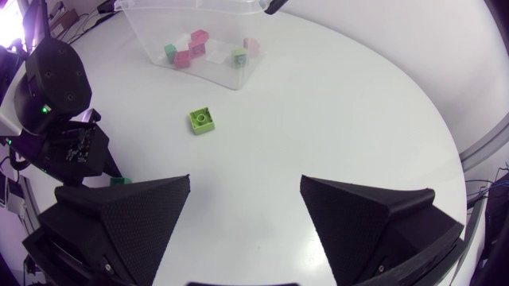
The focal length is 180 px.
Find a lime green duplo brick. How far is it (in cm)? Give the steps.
Location: (200, 117)
Edge pixels: (192, 124), (211, 118)
Apparent span = sqrt((211 - 192)^2 + (124 - 118)^2) = 20 px
Real span: about 3.1 cm
Depth = focal length * real span / apparent span = 180 * 3.1 / 20 = 27.9 cm
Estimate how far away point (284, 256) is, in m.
0.196
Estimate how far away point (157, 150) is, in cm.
26.0
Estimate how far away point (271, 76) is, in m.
0.339
